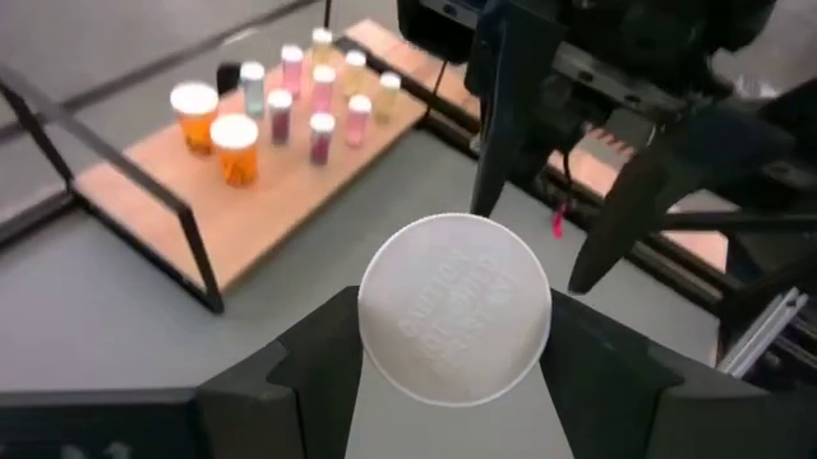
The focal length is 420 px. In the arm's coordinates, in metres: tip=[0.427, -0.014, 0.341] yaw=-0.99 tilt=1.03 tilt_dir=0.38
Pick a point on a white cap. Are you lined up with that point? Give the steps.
White cap: pixel (456, 310)
Spot straight below the gripper: (450, 305)
Offset right in the image ≈ -0.005 m
Offset up in the image ≈ -0.009 m
Image right, in the arm's axes = (cos(yaw), sin(yaw)) = (cos(-0.99), sin(-0.99)) = (0.549, -0.836)
Image up, in the arm's axes = (-sin(yaw), cos(yaw)) = (0.836, 0.549)
Move = offset right × image right + offset up × image up = -0.005 × (0.549, -0.836) + (-0.009) × (0.836, 0.549) = (-0.010, -0.001) m
Goal = tip + move = (0.427, -0.014) + (-0.010, -0.001) = (0.417, -0.015) m
Distance to move = √((-0.010)² + (-0.001)²) = 0.010 m
Lined up (within 0.02 m)? 0.010 < 0.02, so yes
